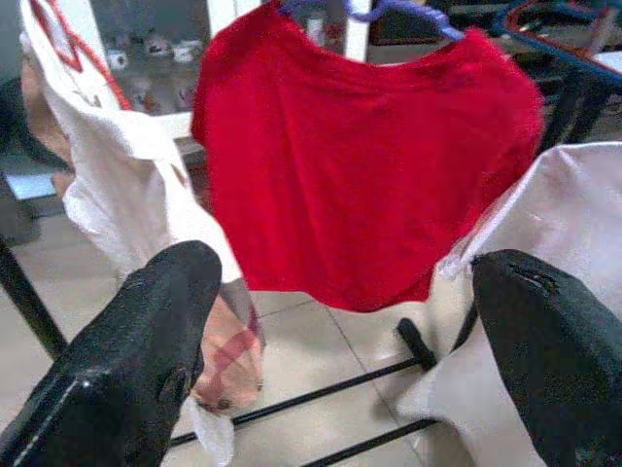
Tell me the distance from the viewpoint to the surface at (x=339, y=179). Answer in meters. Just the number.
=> 0.469
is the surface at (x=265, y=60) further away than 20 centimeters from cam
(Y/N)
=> Y.
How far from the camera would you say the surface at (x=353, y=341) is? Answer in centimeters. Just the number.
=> 100.8
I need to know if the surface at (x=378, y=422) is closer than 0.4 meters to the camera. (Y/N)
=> N.
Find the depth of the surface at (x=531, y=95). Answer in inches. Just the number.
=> 13.6
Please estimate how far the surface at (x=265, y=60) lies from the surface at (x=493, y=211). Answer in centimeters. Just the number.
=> 29.4
